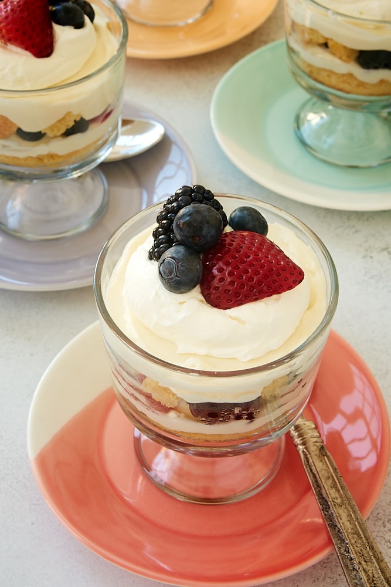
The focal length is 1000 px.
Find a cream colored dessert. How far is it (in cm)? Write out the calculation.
Location: (214, 347)
Edges: (110, 346), (318, 347)
Size in the image = sqrt((318 - 110)^2 + (347 - 346)^2) = 208 px
Actual size: about 7.5 cm
Distance = focal length * actual size / size in the image = 1000 * 7.5 / 208 = 36.1 cm
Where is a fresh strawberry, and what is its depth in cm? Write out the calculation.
Location: (245, 270)
Edges: (202, 275), (297, 265)
Size in the image = sqrt((297 - 202)^2 + (275 - 265)^2) = 96 px
Actual size: about 3.4 cm
Distance = focal length * actual size / size in the image = 1000 * 3.4 / 96 = 35.4 cm
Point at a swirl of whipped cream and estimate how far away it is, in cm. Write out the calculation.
Location: (209, 324)
Edges: (109, 310), (323, 313)
Size in the image = sqrt((323 - 109)^2 + (313 - 310)^2) = 214 px
Actual size: about 7.7 cm
Distance = focal length * actual size / size in the image = 1000 * 7.7 / 214 = 36.0 cm
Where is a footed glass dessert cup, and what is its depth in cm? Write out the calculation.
Location: (213, 403)
Edges: (194, 502), (244, 199)
Size in the image = sqrt((244 - 194)^2 + (502 - 199)^2) = 307 px
Actual size: about 11.3 cm
Distance = focal length * actual size / size in the image = 1000 * 11.3 / 307 = 36.8 cm
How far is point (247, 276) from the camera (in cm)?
35.7
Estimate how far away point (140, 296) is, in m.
0.366
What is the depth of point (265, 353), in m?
0.356
